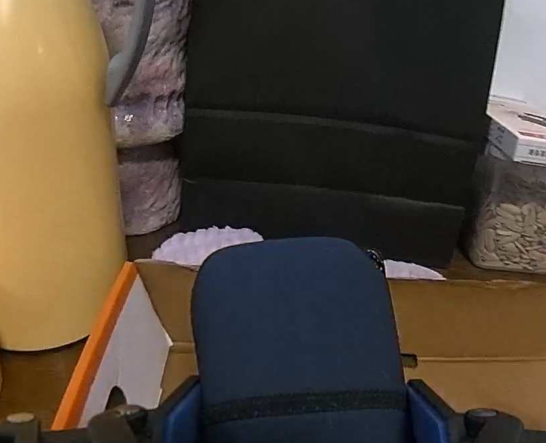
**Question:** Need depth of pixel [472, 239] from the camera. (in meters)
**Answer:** Pixel [472, 239] appears at a camera distance of 0.448 m.

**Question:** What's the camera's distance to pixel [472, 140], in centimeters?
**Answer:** The depth of pixel [472, 140] is 39.2 cm.

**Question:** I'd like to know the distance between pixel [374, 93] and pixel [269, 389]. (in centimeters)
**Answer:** Pixel [374, 93] and pixel [269, 389] sit about 31.5 cm from each other.

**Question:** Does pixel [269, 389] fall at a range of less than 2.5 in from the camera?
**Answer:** No

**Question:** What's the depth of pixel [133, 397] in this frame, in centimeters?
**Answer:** From where the picture was taken, pixel [133, 397] is about 25.0 cm away.

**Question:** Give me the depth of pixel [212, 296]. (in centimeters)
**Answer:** The camera is separated from pixel [212, 296] by 15.1 cm.

